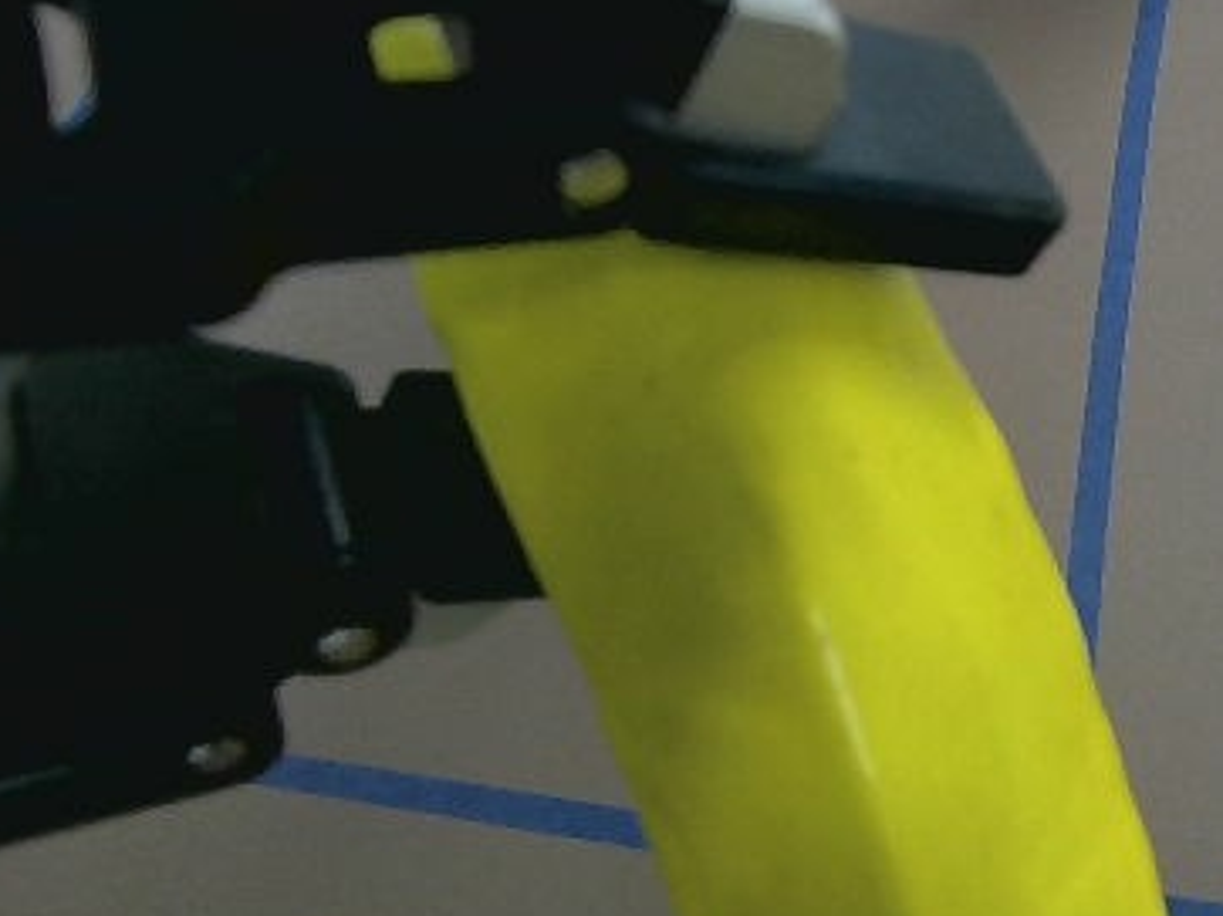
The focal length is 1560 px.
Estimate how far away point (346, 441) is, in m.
0.145
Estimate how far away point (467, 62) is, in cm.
11.4
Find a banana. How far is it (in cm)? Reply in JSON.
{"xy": [744, 451], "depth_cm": 12.0}
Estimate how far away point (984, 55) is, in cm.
55.7
